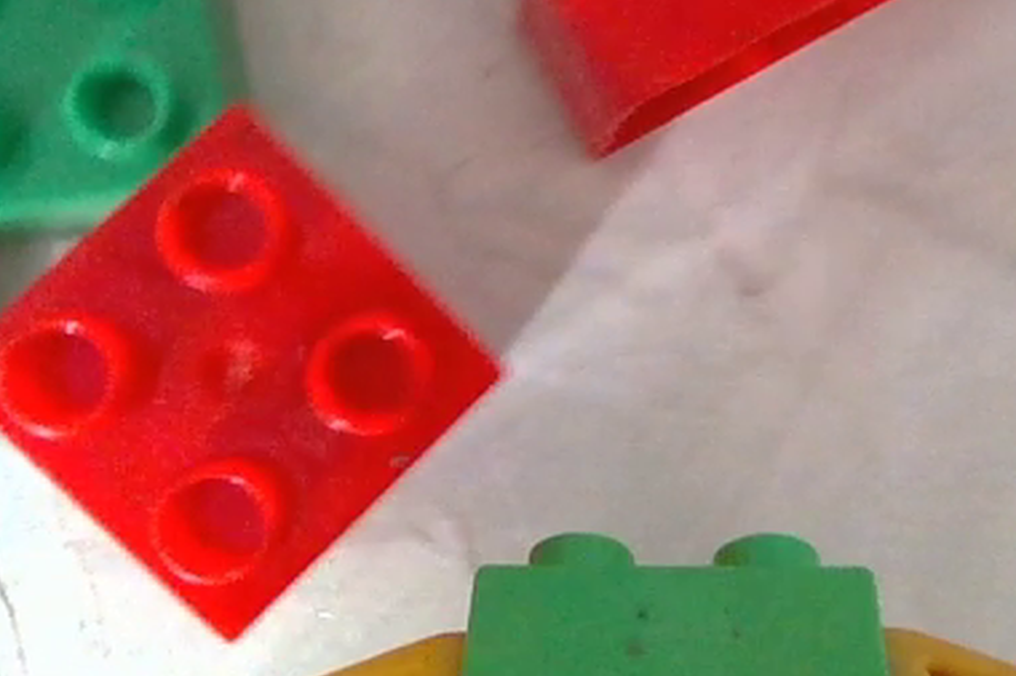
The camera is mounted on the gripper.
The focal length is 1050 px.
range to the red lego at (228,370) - 8.1 centimetres
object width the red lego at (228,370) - 2.9 centimetres
